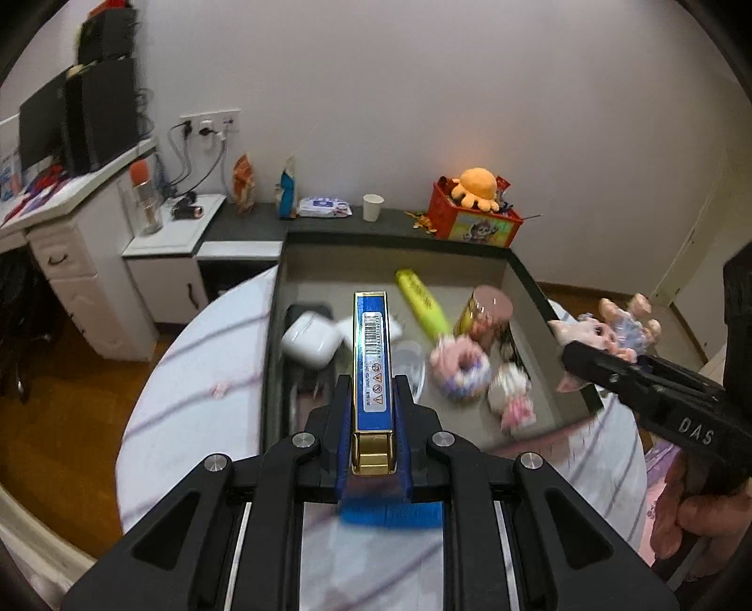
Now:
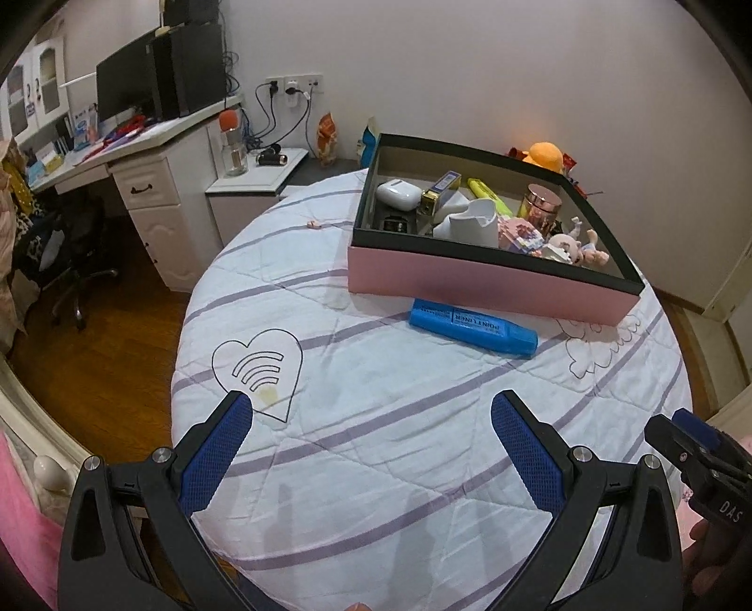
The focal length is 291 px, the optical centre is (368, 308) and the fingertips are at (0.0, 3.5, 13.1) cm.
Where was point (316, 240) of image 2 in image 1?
[222, 418]
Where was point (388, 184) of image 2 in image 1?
[297, 328]
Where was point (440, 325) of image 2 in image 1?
[373, 522]
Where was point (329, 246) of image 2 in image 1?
[236, 427]
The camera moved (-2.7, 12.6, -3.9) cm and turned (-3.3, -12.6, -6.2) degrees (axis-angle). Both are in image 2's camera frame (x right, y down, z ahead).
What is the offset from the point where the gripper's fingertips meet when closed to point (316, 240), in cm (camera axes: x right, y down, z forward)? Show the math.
In image 1: (222, 418)
Lens distortion: too large to triangulate
Depth ≈ 26.3 cm
Right of the camera ≈ -4.9 cm
Down from the camera ≈ -6.3 cm
From the fingertips = (right, down, depth) - fingertips = (-4.9, -6.3, 26.3) - (0.0, 3.5, 13.1) = (-4.9, -9.8, 13.2) cm
Between the fingers? no
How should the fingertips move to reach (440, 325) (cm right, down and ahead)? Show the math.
In image 1: (373, 522)
Lens distortion: too large to triangulate
Depth ≈ 20.3 cm
Right of the camera = (x - centre x) × depth / focal length = (440 - 368) × 20.3 / 291 = 5.0 cm
Down from the camera = (y - centre y) × depth / focal length = (325 - 308) × 20.3 / 291 = 1.2 cm
From the fingertips = (right, down, depth) - fingertips = (5.0, 1.2, 20.3) - (0.0, 3.5, 13.1) = (5.0, -2.3, 7.2) cm
Between the fingers? no
